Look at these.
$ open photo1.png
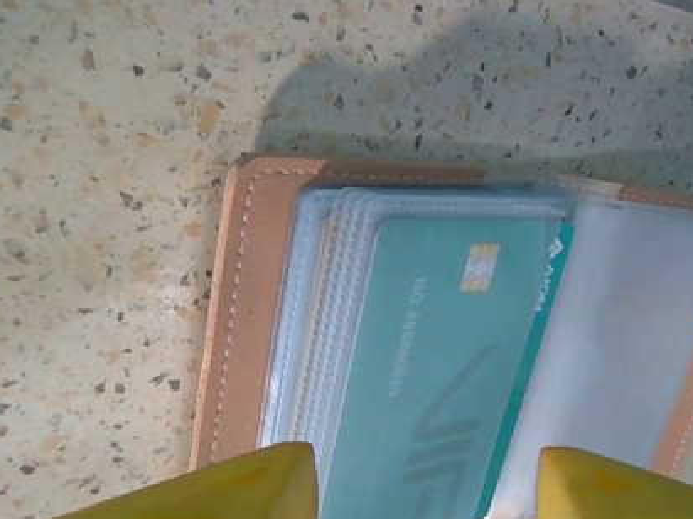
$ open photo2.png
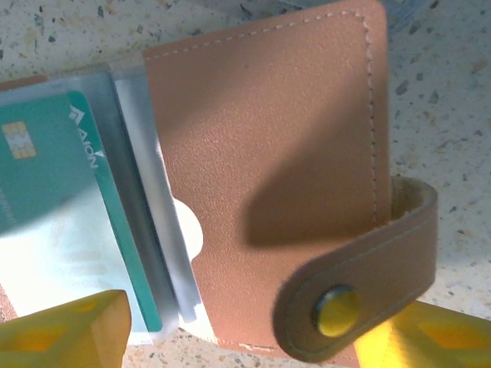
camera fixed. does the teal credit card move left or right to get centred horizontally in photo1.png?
left
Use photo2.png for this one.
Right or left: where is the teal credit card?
left
